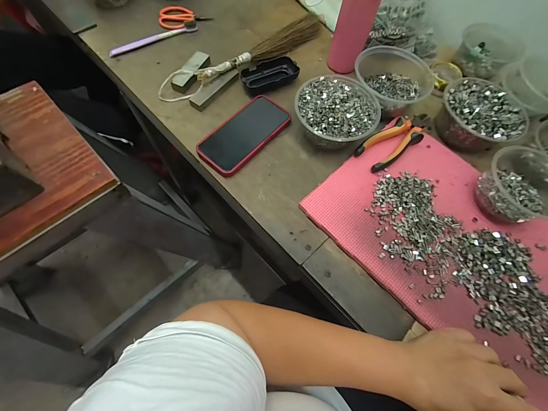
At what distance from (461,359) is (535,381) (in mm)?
147

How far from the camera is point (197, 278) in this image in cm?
101.2

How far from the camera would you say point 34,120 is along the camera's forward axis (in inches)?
18.45

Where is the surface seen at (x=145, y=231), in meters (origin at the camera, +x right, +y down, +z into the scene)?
(-0.294, 0.060, 0.578)

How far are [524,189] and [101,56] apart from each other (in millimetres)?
772

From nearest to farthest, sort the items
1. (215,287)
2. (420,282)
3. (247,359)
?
(247,359), (420,282), (215,287)

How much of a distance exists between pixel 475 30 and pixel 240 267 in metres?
0.978

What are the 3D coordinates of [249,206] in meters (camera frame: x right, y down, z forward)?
(-0.037, 0.002, 0.389)

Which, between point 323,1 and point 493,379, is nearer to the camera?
point 493,379

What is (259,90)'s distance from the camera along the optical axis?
19.18 inches

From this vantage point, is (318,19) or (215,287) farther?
(215,287)

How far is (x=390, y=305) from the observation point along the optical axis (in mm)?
344

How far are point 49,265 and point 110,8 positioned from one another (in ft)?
3.023

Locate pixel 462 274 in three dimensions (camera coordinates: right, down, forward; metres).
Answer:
(0.260, 0.094, 0.349)

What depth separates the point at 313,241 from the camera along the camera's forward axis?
37.4 centimetres

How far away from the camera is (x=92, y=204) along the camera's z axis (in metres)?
0.451

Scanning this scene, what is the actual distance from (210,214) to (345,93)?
82.7cm

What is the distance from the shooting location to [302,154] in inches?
17.16

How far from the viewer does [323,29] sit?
22.14 inches

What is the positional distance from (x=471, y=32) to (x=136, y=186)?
3.528 feet

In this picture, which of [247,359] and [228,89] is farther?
[228,89]

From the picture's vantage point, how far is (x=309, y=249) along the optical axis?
0.370 metres

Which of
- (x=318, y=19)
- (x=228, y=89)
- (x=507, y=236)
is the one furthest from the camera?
(x=318, y=19)
